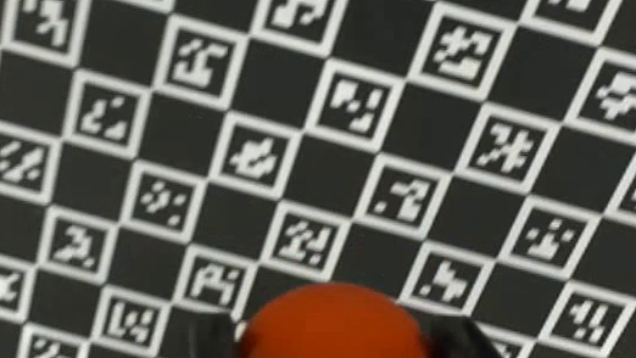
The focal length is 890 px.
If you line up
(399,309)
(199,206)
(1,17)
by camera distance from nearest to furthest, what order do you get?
(399,309), (1,17), (199,206)

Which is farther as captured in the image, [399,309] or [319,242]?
[319,242]

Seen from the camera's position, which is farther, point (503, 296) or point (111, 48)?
point (503, 296)

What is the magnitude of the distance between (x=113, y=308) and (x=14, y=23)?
0.085 m

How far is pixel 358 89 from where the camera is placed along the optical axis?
0.753 ft

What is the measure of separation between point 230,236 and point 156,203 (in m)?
0.022

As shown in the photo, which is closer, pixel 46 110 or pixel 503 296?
pixel 46 110

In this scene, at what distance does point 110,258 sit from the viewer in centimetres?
24.5

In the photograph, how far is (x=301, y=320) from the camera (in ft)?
0.532

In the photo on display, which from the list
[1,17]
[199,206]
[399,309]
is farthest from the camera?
[199,206]

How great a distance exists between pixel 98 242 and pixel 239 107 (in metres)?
0.056

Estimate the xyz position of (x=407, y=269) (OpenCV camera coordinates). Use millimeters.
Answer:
(24, 25, 249)

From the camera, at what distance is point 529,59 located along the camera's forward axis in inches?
8.99

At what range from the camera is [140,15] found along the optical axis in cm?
22.0

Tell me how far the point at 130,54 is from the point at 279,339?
9.5 cm

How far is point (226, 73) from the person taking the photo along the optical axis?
226mm

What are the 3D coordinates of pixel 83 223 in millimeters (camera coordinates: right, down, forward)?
(-65, 12, 241)

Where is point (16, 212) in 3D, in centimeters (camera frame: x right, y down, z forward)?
(-8.3, 0.9, 23.9)

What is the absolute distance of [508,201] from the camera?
9.54 inches

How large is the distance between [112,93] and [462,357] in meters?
0.118

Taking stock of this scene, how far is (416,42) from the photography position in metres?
0.226

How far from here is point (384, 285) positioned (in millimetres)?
250
